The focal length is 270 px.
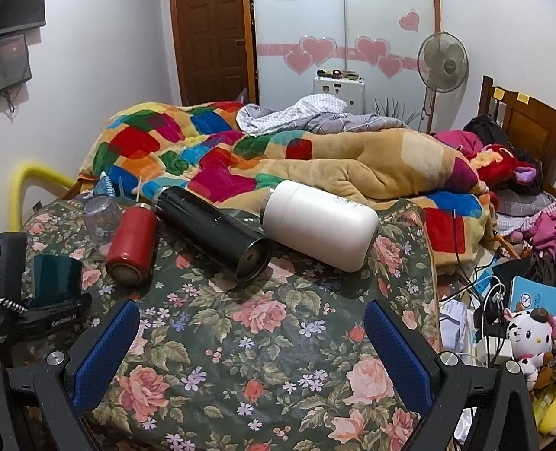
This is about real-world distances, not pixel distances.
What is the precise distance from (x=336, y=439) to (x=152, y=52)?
285.0 cm

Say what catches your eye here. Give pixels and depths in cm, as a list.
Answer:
- cloth (258, 356): 24.5 cm
- red bottle (132, 246): 29.2 cm
- white flask (320, 224): 29.6 cm
- black flask (214, 233): 30.3 cm
- patchwork quilt (214, 149): 72.5 cm

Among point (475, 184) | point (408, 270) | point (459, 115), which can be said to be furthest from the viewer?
point (459, 115)

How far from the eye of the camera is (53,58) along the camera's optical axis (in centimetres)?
88.9

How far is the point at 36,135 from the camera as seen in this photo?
36.56 inches

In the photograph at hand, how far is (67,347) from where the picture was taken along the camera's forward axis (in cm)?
22.7

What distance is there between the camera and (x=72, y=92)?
3.708 ft

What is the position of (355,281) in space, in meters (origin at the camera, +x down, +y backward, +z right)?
(0.068, -0.317, 0.096)

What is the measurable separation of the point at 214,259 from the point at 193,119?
2.705ft

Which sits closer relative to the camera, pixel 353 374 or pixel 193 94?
pixel 353 374

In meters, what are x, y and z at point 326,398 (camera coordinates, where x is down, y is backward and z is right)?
(0.160, -0.210, 0.049)

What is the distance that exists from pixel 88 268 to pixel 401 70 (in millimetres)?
2256

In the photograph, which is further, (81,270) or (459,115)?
(459,115)

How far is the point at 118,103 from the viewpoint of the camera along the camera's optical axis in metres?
1.65

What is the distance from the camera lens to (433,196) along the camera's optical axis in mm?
585

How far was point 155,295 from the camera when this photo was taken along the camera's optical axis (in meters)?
0.30

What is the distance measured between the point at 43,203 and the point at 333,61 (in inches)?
85.72

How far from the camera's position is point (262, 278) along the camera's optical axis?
12.66 inches
